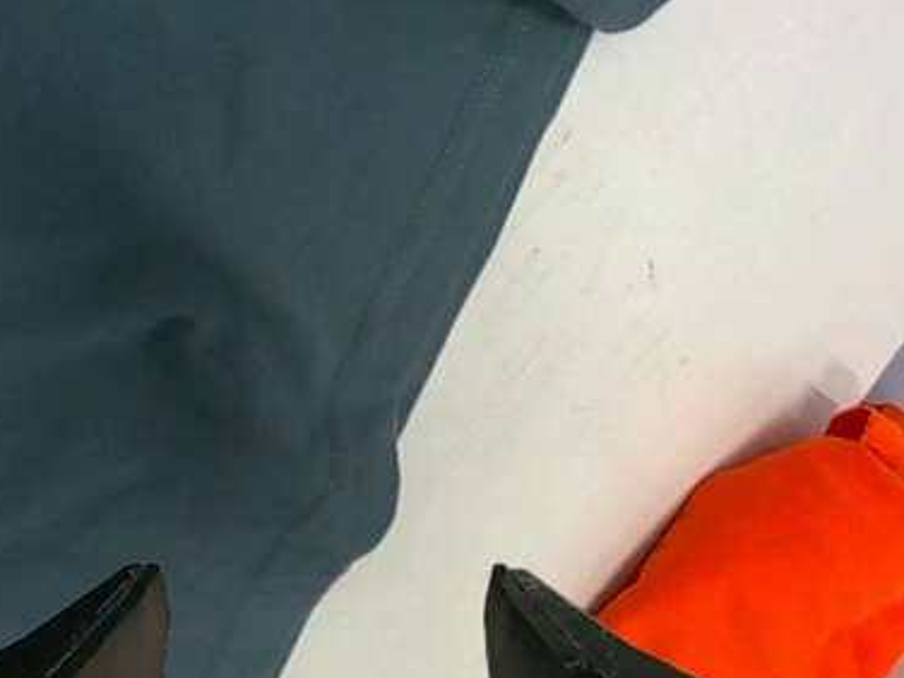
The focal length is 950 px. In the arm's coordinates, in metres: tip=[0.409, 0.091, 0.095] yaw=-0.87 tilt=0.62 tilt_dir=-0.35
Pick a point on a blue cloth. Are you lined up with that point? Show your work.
Blue cloth: at (32, 229)
Spot straight below the gripper: (110, 359)
Gap right in the picture ~ -0.013 m
Gap up in the picture ~ 0.033 m
Picture right, in the arm's axes = (cos(yaw), sin(yaw)) = (cos(-0.87), sin(-0.87)) = (0.645, -0.764)
Picture up, in the arm's axes = (-sin(yaw), cos(yaw)) = (0.764, 0.645)
Move = gap right * picture right + gap up * picture up = -0.013 * (0.645, -0.764) + 0.033 * (0.764, 0.645) = (0.017, 0.031) m
Target = tip + move = (0.409, 0.091) + (0.017, 0.031) = (0.426, 0.122) m
Distance to move = sqrt(0.017**2 + 0.031**2) = 0.035 m
Lined up (within 0.02 m)? 0.035 >= 0.02, so no
